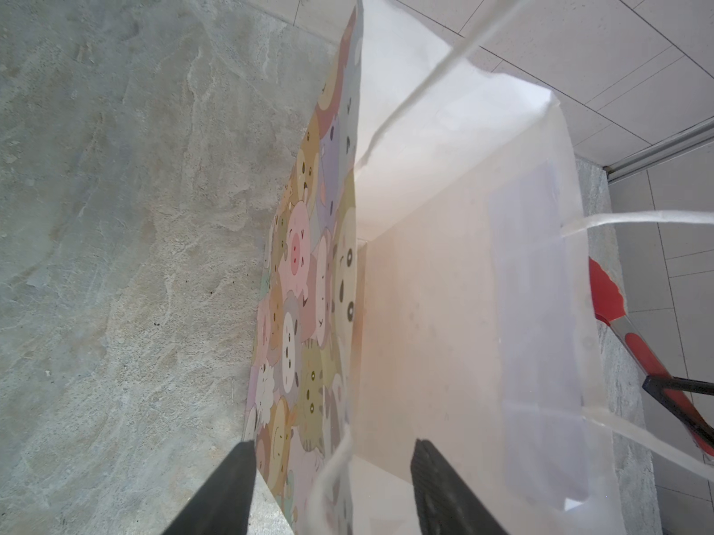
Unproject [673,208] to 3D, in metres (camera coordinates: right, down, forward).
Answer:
(0.707, -0.121, 0.735)

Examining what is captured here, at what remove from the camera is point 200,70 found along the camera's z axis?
1.179 ft

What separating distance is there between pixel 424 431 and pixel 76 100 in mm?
441

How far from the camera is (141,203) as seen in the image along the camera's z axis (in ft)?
0.973

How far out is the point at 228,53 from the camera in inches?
15.05

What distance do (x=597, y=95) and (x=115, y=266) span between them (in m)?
0.809

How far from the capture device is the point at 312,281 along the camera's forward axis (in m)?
0.139

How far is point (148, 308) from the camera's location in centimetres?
27.9

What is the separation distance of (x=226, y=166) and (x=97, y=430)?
277mm

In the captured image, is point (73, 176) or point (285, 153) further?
point (285, 153)

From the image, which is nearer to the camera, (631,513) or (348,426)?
(348,426)

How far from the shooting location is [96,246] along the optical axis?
0.270m

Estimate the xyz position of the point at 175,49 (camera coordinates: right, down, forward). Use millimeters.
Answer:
(-216, -240, 351)

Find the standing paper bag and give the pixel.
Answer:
(431, 301)

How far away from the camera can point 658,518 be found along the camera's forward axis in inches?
23.37

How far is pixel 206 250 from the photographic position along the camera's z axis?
0.316m

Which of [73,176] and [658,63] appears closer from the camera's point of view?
[73,176]

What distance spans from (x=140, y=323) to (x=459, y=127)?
0.308 m
